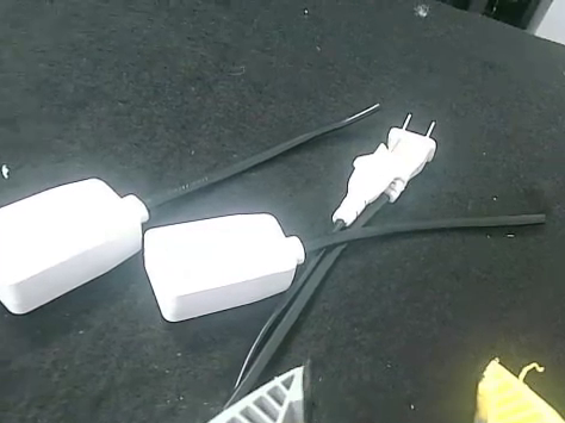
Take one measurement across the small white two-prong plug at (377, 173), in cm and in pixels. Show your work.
True size ≈ 2.6 cm
Opposite edges: (360, 156), (399, 196)
Apparent size = √((399 − 360)² + (196 − 156)²) = 56 px
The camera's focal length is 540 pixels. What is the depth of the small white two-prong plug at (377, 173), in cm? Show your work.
Depth = focal length × true size ÷ apparent size = 540 × 2.6 ÷ 56 = 25.1 cm
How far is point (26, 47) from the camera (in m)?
0.251
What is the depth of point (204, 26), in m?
0.292
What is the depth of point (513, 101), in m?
0.327
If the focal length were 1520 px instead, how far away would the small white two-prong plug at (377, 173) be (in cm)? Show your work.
Depth = focal length × true size ÷ apparent size = 1520 × 2.6 ÷ 56 = 70.6 cm
